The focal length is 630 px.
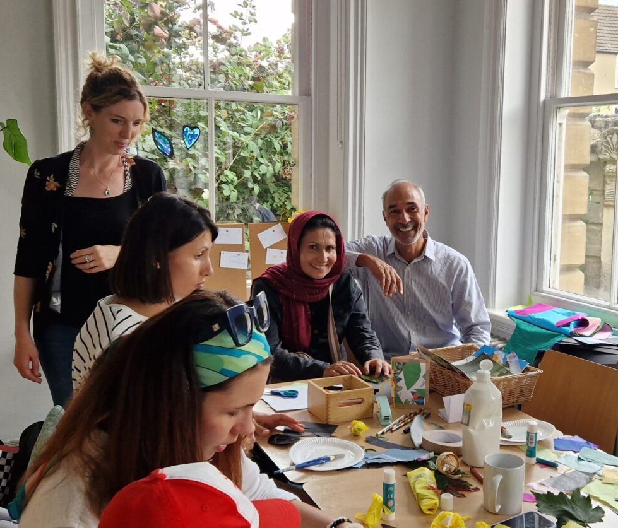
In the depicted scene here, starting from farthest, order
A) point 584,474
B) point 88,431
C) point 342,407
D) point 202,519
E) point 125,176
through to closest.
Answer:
point 125,176, point 342,407, point 584,474, point 88,431, point 202,519

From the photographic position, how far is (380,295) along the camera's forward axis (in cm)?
276

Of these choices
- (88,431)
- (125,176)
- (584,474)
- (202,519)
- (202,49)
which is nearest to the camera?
(202,519)

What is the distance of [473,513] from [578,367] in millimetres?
997

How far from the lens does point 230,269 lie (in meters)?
3.08

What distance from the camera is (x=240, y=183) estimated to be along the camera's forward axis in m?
3.19

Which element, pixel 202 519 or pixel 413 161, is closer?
pixel 202 519

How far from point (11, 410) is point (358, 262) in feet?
5.29

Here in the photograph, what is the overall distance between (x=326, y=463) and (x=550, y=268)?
80.9 inches

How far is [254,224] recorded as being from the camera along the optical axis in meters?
3.16

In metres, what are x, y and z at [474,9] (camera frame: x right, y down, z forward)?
(0.83, -1.27, 3.15)

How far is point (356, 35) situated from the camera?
3.09 m

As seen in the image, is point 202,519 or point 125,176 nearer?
point 202,519

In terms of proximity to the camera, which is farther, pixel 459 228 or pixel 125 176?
pixel 459 228

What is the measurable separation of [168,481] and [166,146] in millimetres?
2589

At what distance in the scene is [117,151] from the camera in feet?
6.59

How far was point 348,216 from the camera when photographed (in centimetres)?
320

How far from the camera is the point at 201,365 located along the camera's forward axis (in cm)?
87

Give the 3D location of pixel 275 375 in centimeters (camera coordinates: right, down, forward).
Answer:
(-12, 41, 228)

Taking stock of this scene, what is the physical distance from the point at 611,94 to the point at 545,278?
903 mm

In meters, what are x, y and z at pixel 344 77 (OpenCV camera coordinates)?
(0.18, -0.93, 3.14)

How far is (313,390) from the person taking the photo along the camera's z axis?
5.73ft

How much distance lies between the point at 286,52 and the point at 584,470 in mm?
2517
